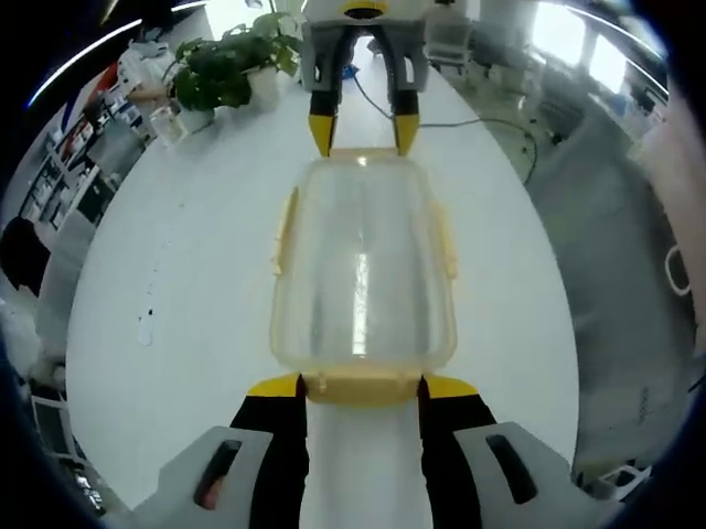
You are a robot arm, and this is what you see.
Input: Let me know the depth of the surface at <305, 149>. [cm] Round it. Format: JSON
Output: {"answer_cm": 36}
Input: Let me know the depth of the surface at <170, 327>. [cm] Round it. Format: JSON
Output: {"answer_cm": 23}
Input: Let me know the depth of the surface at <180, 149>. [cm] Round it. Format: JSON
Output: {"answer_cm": 47}
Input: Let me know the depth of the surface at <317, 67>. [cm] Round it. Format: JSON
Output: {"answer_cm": 14}
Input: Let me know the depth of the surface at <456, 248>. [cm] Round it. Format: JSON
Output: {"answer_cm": 25}
